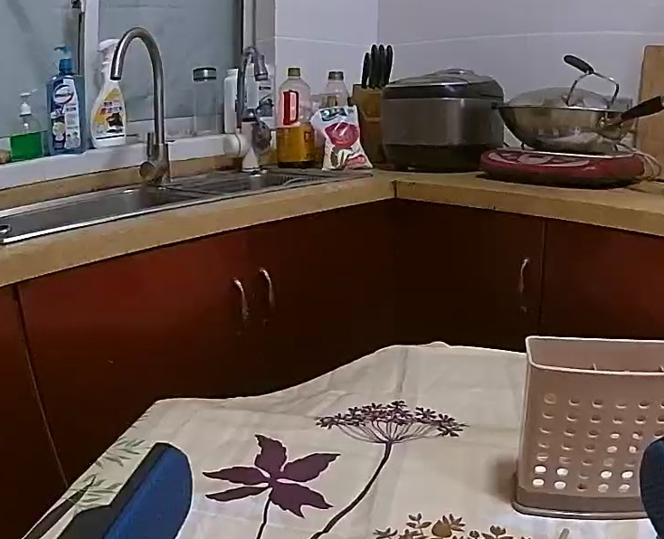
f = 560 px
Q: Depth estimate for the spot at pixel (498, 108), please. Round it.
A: Approx. 118 centimeters
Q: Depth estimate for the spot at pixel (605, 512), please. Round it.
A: Approx. 40 centimeters
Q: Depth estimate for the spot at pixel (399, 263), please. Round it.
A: Approx. 122 centimeters
